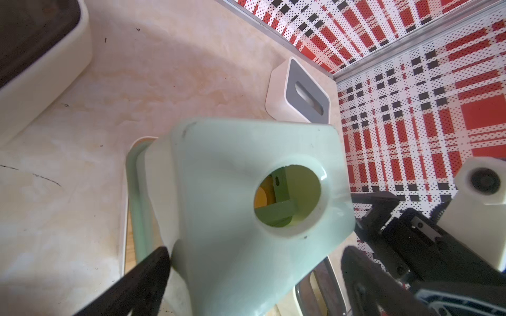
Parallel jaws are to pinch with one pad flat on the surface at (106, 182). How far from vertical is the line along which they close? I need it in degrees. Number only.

0

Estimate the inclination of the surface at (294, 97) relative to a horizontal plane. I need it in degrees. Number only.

3

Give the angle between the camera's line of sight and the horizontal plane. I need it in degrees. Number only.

50

